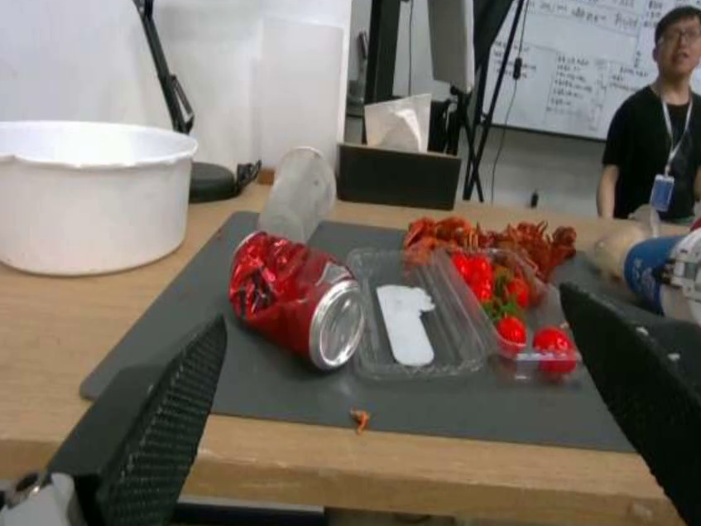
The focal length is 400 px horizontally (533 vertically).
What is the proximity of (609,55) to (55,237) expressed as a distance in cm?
297.0

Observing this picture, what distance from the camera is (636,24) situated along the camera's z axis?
2433mm

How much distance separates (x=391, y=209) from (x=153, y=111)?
1.703 ft

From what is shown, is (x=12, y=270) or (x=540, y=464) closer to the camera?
(x=540, y=464)

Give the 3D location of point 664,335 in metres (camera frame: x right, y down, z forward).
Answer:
(0.070, 0.012, 0.088)

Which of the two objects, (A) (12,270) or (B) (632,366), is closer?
(B) (632,366)

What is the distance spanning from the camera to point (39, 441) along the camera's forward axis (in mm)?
237

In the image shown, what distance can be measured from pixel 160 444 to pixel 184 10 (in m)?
0.867

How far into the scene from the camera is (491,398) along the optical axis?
12.02 inches

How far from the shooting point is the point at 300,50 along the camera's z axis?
2.477 feet

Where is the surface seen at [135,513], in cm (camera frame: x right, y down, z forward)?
(-3.9, 3.5, 7.3)

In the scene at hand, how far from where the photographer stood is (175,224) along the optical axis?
47.4 centimetres

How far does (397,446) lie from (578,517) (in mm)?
113

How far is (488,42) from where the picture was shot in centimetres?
134.8

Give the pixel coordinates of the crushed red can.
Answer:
[295,298]

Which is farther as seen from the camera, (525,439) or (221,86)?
(221,86)

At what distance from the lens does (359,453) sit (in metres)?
0.248

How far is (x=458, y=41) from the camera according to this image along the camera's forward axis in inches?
51.81
